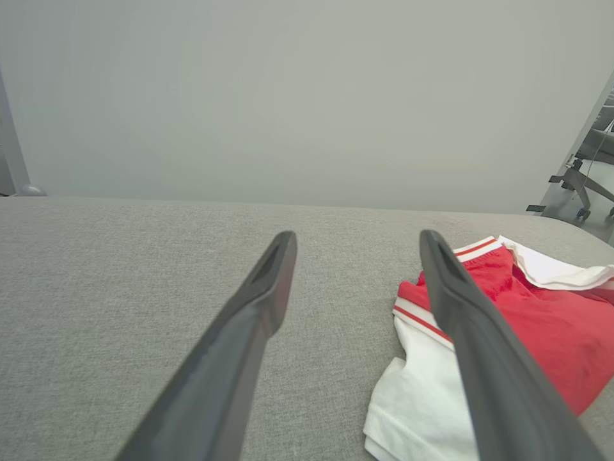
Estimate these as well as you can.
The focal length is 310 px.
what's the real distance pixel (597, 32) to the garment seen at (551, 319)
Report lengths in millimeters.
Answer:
about 721 millimeters
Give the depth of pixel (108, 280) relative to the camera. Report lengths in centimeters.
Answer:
about 27.7 centimeters
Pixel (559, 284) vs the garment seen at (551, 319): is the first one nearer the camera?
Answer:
no
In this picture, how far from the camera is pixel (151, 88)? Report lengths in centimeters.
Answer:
about 54.5 centimeters
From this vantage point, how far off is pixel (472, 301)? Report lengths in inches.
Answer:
about 2.8 inches
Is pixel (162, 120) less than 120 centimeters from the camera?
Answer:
yes
